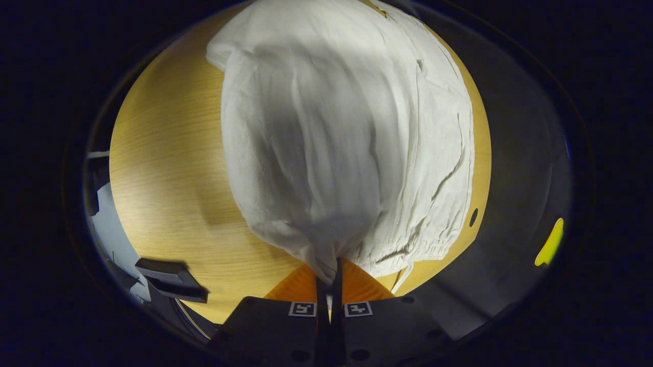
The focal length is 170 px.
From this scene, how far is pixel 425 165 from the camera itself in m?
0.157

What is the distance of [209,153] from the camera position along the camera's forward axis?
0.094m

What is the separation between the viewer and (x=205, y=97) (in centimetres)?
7.9

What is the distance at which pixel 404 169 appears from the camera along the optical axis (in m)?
0.143

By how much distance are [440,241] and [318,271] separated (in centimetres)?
20.6

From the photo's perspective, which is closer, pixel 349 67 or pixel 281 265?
pixel 349 67

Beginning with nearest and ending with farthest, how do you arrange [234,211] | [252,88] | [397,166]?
[252,88], [234,211], [397,166]

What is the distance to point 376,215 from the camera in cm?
14.0

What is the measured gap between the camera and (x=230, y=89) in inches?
3.02

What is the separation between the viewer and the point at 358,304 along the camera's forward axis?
0.058 metres

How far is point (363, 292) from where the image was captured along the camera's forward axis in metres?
0.073

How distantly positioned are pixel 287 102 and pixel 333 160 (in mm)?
58

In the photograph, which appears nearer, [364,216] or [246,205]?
[246,205]

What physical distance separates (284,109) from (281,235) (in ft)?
0.329

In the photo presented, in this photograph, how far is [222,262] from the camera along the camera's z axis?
0.368ft

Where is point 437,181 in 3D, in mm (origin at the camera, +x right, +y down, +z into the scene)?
(135, -9, 170)

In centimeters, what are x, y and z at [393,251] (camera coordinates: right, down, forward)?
(7.4, 8.2, 16.2)

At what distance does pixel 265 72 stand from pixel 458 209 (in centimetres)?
31.3

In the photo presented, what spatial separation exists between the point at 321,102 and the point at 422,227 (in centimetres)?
18.8

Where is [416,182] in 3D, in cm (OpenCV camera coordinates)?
(9.3, -0.6, 15.5)

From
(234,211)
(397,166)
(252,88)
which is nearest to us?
(252,88)

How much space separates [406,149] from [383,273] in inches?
6.60

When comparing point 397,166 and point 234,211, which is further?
point 397,166
